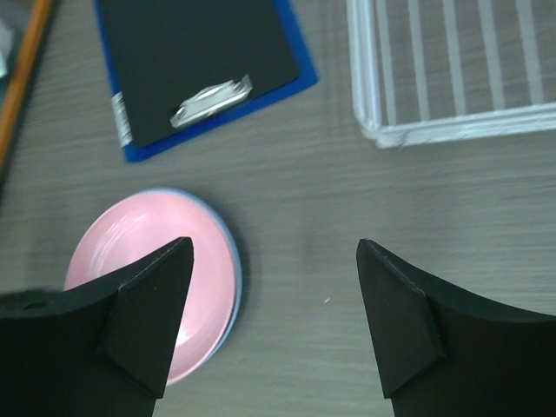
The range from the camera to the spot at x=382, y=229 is 328 mm.
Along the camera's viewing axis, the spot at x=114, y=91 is 428 mm out.
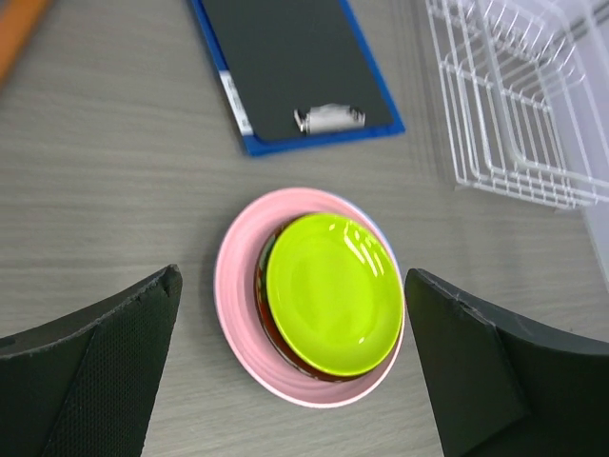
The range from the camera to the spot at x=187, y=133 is 366 mm.
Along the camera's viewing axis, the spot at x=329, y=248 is 372 mm out.
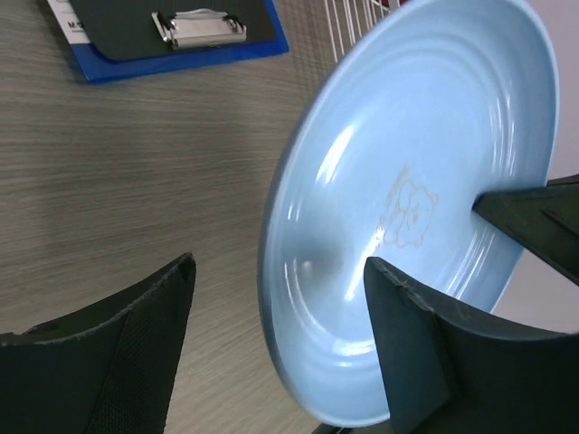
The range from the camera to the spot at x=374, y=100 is 137 mm.
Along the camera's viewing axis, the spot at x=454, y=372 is 72 mm out.
